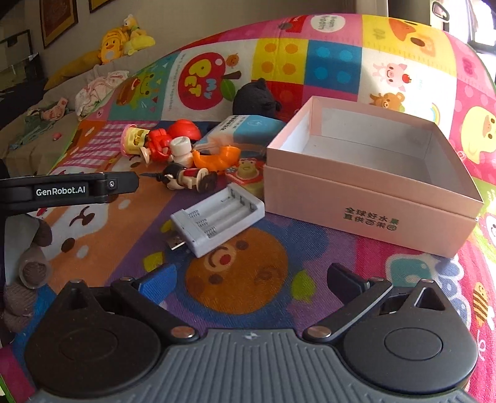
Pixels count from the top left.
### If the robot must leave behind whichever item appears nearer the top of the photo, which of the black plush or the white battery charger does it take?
The white battery charger.

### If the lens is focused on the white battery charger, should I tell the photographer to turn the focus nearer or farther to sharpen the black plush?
Farther.

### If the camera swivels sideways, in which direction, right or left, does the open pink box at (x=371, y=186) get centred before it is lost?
Right.

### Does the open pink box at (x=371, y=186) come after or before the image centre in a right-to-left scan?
Before.

